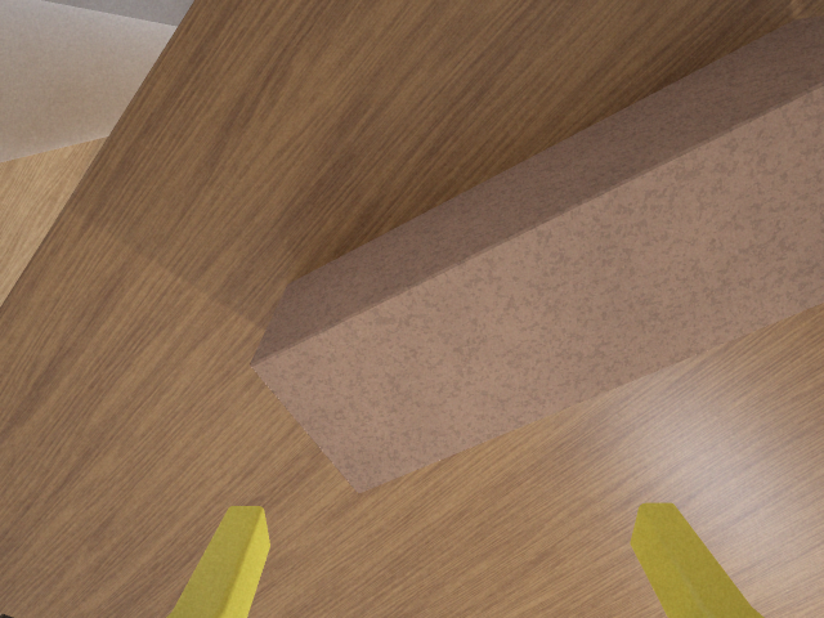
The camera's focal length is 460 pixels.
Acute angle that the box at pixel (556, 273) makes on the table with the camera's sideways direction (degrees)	28
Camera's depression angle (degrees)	62
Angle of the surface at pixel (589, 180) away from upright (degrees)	0
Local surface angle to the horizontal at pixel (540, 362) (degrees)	0
